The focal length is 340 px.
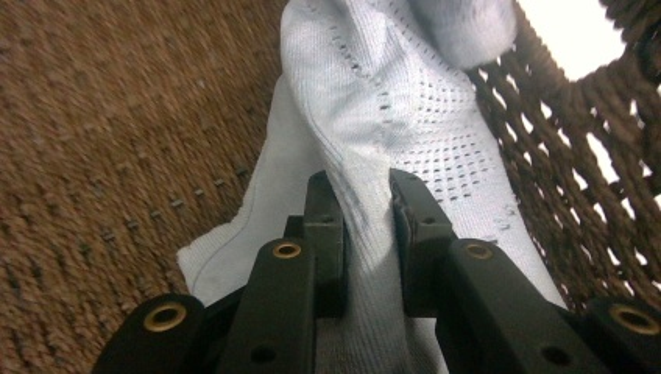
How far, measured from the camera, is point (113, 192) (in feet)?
0.501

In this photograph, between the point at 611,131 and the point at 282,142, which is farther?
the point at 282,142

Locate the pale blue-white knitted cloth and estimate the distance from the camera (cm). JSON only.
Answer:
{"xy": [390, 117], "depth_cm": 9.7}

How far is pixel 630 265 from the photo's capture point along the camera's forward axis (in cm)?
10.9

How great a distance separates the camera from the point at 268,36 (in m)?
0.171

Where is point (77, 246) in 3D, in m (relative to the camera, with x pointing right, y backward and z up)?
(-0.111, -0.148, -0.026)

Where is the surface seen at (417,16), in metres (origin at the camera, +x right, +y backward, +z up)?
(0.028, -0.111, 0.057)

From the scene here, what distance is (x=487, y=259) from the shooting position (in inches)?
2.73

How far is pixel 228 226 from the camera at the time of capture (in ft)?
0.469

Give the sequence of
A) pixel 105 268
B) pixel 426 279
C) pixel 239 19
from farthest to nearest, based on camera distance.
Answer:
pixel 239 19, pixel 105 268, pixel 426 279

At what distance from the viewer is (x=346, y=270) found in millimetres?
85

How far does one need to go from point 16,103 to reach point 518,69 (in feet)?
0.684

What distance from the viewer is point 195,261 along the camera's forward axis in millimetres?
135

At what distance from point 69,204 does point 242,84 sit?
0.095m

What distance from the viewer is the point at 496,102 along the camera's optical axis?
0.118 m

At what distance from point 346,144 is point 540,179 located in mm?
74

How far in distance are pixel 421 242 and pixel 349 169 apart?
2.7 centimetres

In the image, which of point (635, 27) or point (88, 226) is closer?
point (635, 27)
